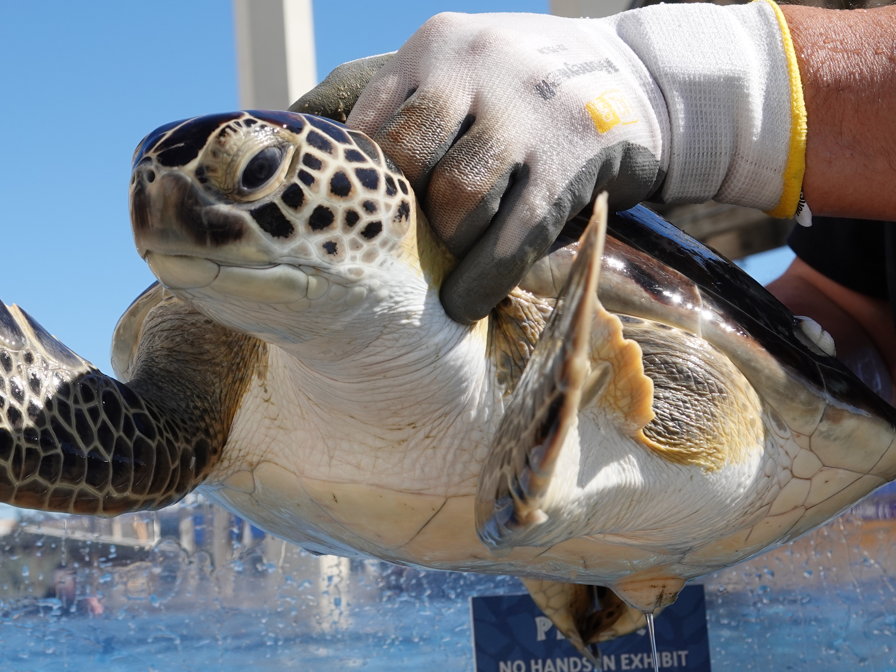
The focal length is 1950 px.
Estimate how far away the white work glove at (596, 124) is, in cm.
70.0
